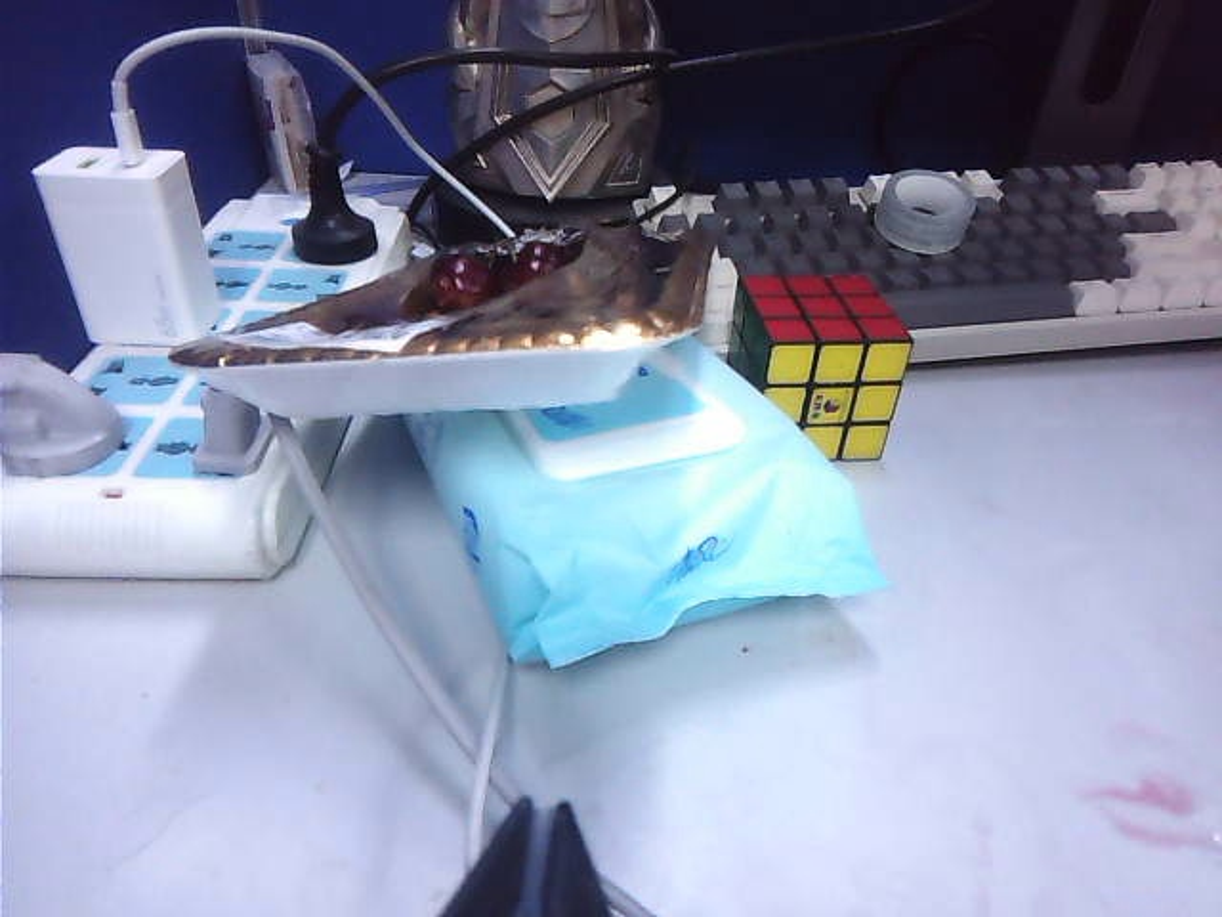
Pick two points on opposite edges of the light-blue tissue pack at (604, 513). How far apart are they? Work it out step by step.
Real span ≈ 11.5 cm
Edge pixels: (469, 553), (820, 452)
Span in pixels = √((820 - 469)² + (553 - 452)²) = 365 px
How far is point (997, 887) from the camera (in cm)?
21.5
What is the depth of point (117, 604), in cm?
28.0
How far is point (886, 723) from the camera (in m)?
0.253
